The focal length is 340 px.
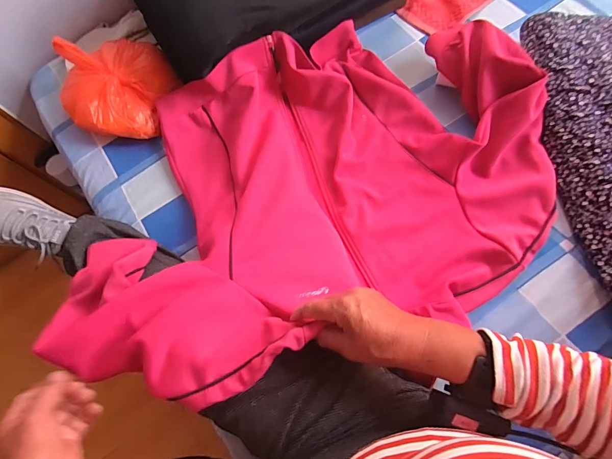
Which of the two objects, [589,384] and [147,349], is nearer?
[589,384]

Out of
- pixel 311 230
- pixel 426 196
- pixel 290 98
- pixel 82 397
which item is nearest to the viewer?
pixel 82 397

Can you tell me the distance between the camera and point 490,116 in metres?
0.596

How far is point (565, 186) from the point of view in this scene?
575mm

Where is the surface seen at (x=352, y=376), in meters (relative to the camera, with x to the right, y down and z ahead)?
(0.054, 0.172, 0.398)

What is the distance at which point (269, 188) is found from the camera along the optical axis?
0.553 m

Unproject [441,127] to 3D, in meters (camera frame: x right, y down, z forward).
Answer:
(0.254, -0.192, 0.639)

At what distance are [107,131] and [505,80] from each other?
2.379ft

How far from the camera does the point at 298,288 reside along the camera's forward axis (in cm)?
48.2

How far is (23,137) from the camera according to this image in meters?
0.842

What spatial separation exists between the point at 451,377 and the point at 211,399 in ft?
0.828

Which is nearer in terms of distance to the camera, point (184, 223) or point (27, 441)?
point (27, 441)

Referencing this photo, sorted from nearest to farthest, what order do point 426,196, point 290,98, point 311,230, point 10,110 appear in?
point 311,230 < point 426,196 < point 290,98 < point 10,110

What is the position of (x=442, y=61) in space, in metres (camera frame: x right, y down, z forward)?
(0.253, -0.311, 0.632)

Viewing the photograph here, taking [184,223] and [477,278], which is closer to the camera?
[477,278]

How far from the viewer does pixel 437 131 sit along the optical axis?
63.5 centimetres

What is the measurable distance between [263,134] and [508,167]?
438 millimetres

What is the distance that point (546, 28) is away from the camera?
62.2 centimetres

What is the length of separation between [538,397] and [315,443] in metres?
0.224

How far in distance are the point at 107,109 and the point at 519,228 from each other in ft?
2.475

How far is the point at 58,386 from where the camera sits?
0.392 m

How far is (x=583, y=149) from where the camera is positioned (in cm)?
56.8

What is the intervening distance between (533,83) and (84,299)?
780mm
